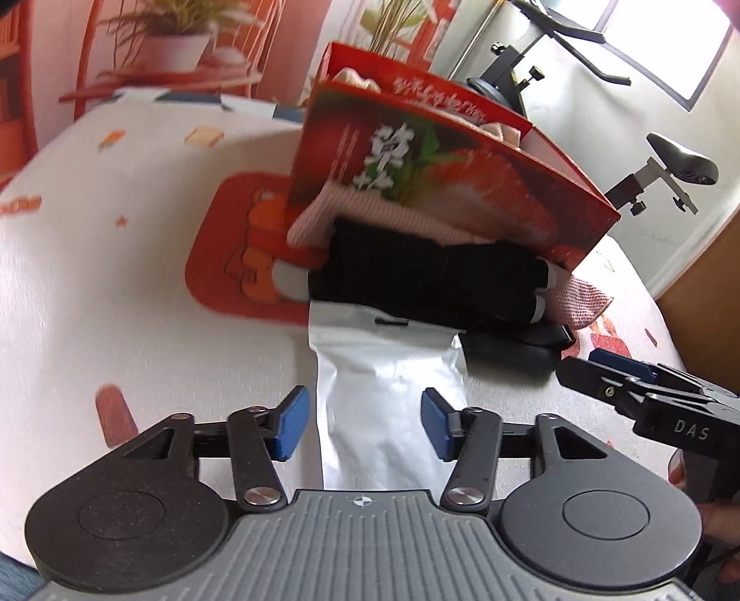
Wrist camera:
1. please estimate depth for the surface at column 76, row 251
Roughly 19.1 cm.
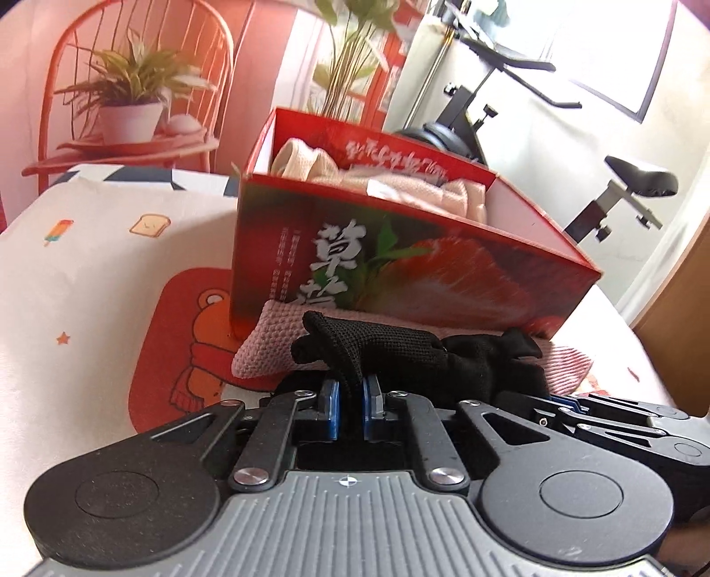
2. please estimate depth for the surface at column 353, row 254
Roughly 19.7 cm.
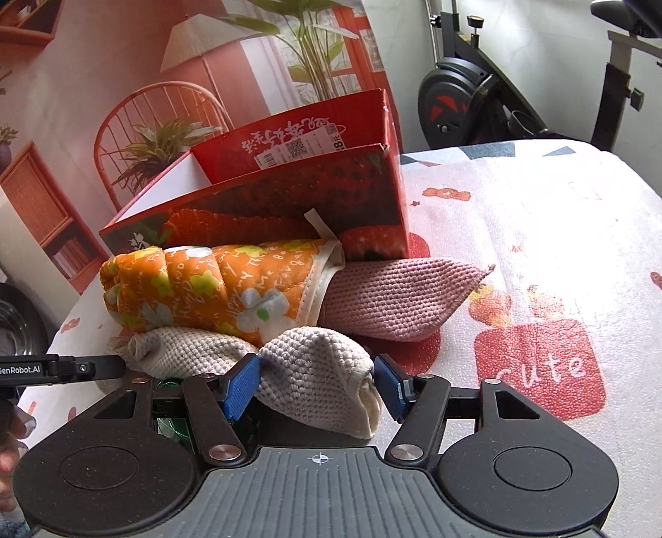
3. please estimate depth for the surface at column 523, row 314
Roughly 19.8 cm.
